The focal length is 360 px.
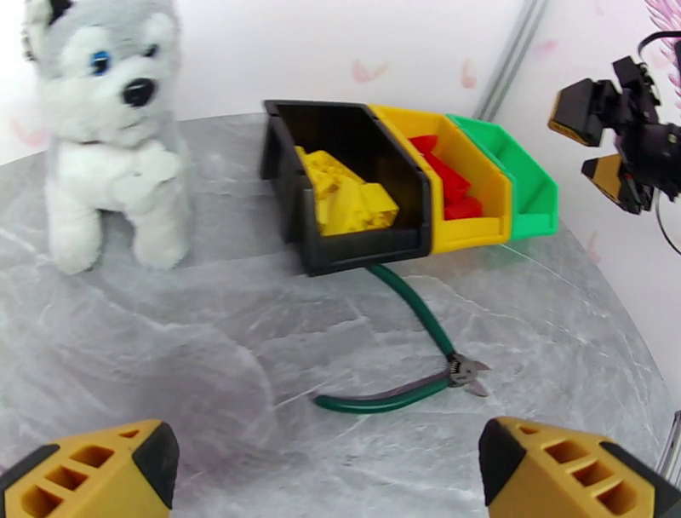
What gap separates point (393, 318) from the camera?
0.297 m

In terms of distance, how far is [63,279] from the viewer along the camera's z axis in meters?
0.236

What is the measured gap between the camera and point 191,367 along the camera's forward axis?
228 millimetres

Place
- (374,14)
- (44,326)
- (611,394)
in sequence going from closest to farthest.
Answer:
(44,326), (611,394), (374,14)

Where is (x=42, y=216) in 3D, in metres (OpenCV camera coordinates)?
(-0.291, -0.051, 0.265)

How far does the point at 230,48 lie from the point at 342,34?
0.513 feet

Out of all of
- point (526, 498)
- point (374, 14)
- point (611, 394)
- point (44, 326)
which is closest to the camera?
point (526, 498)

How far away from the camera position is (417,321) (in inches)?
11.83

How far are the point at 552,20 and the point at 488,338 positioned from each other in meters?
0.602

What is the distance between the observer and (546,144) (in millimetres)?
551

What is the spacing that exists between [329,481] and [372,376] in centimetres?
8.7

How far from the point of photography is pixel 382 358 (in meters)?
0.270

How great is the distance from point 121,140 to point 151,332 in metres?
0.138

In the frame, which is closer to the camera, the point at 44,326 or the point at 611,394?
the point at 44,326

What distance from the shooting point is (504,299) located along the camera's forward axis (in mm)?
345

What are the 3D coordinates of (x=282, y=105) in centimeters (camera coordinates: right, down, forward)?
(-4.8, -15.9, 32.4)

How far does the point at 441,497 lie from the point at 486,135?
1.534 ft

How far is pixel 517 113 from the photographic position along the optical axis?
0.581 metres

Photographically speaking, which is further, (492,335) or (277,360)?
(492,335)

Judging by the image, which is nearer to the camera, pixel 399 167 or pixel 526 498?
pixel 526 498

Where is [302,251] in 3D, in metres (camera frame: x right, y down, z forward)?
(-0.023, -0.012, 0.289)

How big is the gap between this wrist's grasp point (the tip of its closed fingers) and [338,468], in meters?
0.146

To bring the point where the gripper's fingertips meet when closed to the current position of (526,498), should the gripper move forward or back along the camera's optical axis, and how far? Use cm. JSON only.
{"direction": "back", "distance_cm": 3.0}

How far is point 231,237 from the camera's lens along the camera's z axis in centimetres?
30.9

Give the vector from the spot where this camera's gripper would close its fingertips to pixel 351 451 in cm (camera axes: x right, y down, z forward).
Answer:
(1.2, 7.6, 12.8)

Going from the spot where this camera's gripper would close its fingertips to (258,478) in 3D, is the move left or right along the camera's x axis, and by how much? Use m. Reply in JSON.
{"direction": "left", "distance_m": 0.048}

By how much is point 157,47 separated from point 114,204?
0.408 ft
